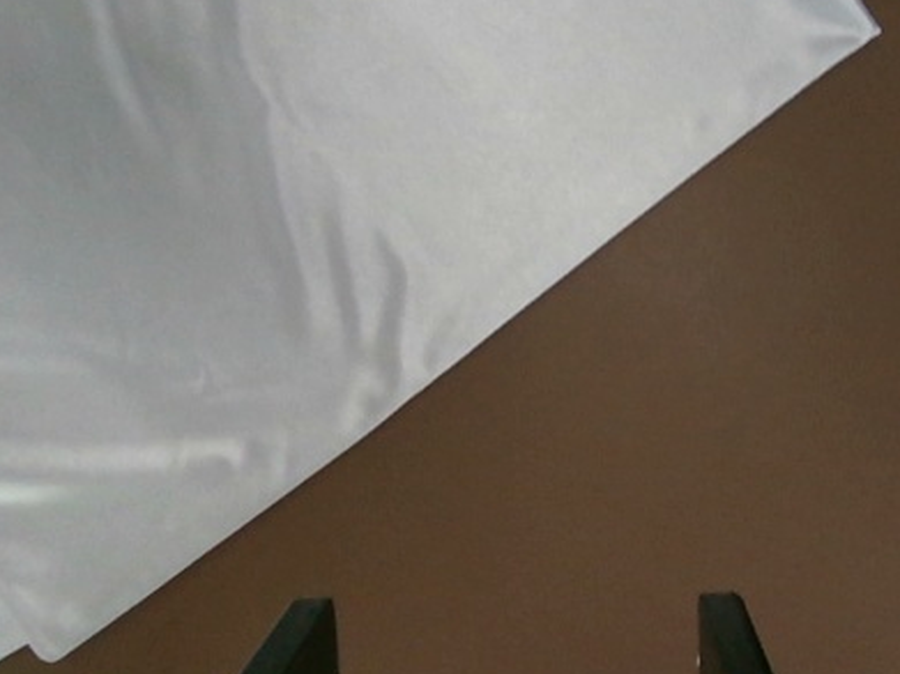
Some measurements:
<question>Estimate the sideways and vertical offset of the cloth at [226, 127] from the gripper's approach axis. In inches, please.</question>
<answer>left 7.6, then up 4.8</answer>
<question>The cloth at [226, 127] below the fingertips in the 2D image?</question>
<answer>no</answer>
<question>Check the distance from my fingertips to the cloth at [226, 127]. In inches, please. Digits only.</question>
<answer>17.5</answer>
